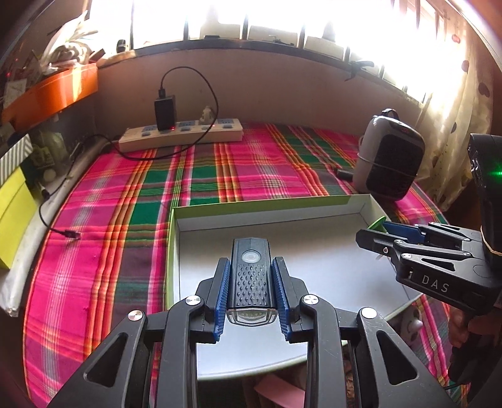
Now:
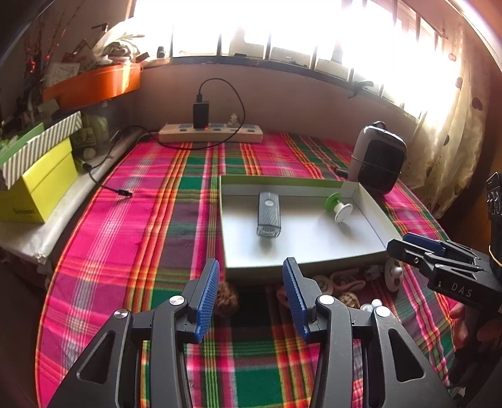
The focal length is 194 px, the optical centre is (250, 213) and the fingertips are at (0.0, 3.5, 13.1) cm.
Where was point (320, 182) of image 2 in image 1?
[320, 200]
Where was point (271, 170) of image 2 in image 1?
[252, 182]
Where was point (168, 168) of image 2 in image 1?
[122, 191]
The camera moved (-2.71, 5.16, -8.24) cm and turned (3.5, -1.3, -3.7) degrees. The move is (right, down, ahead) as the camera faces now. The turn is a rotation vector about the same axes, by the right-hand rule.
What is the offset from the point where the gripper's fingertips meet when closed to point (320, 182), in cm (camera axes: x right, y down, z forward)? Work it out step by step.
Match in image 1: (320, 200)
Lens distortion: small
Corrected for the turn = (320, 200) rotated by (-3.5, 1.3, 3.7) degrees = (325, 217)
Shift in y = 217 - 182 = 35 px
Pixels from centre = 217 - 213 = 4 px
Depth = (focal length * move down - pixels from centre * move ahead) / shift = (194 * 5.16 - 4 * (-8.24)) / 35 = (1001.04 - (-32.96)) / 35 = 1034 / 35 = 29.5 cm
Right of the camera ~ 11.3 cm
Down from the camera ~ -4.9 cm
Offset = (right, down, depth) - fingertips = (11.3, -4.9, 29.5) - (0.0, 3.5, 13.1) = (11.3, -8.4, 16.4) cm
Would closing now pinch that exact spot? no
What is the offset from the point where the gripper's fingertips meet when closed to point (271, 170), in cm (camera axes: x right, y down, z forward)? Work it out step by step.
Match in image 1: (252, 182)
Lens distortion: small
Corrected for the turn = (252, 182) rotated by (-3.5, 1.3, 3.7) degrees = (258, 194)
Shift in y = 194 - 170 = 24 px
Pixels from centre = 194 - 213 = -19 px
Depth = (focal length * move down - pixels from centre * move ahead) / shift = (194 * 5.16 - (-19) * (-8.24)) / 24 = (1001.04 - 156.56) / 24 = 844.48 / 24 = 35.2 cm
Right of the camera ~ 3.9 cm
Down from the camera ~ -7.9 cm
Offset = (right, down, depth) - fingertips = (3.9, -7.9, 35.2) - (0.0, 3.5, 13.1) = (3.9, -11.4, 22.1) cm
Would closing now pinch that exact spot? no
